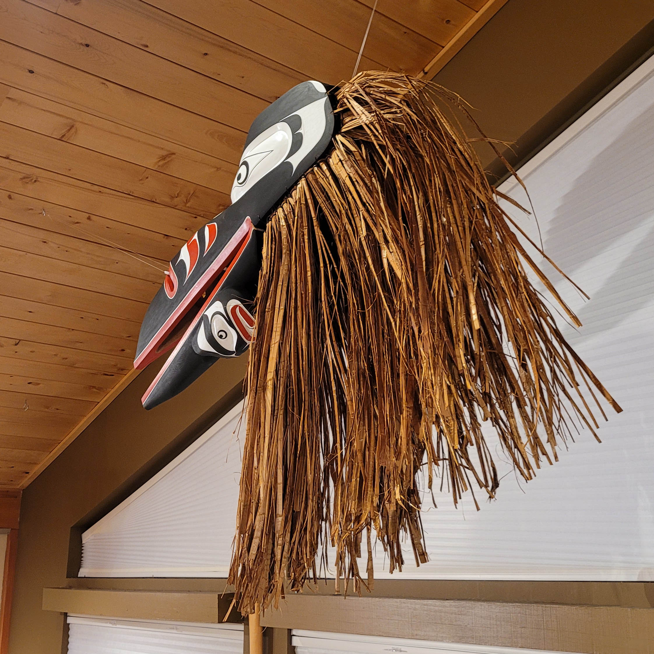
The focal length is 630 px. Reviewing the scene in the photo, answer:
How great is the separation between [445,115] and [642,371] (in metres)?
0.74

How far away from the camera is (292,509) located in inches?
27.6

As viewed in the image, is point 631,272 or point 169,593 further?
point 169,593

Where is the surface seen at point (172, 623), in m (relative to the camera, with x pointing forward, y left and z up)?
(2.04, 0.50, -0.96)

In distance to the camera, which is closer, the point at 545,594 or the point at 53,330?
the point at 545,594

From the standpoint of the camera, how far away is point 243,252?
32.1 inches

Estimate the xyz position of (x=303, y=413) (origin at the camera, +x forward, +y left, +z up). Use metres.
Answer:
(0.71, 0.03, -0.10)

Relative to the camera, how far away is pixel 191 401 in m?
2.12

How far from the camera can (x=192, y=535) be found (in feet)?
6.88

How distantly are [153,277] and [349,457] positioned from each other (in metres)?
1.50

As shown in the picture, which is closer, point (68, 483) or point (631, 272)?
point (631, 272)

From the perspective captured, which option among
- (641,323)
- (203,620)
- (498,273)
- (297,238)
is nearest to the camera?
(498,273)

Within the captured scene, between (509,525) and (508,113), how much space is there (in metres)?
0.89

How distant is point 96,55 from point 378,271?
108 cm

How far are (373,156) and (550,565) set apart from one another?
0.90 m

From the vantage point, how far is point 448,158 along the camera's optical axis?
659mm

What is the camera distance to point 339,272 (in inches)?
28.7

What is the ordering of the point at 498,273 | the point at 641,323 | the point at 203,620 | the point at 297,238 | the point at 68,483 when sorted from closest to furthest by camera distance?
the point at 498,273 < the point at 297,238 < the point at 641,323 < the point at 203,620 < the point at 68,483

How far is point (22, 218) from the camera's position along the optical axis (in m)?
1.73

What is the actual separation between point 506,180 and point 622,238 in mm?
313

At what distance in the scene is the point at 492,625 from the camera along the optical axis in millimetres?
1210

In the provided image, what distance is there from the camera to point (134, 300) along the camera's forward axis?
81.5 inches

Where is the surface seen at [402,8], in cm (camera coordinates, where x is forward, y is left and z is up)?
(144, -17, 73)
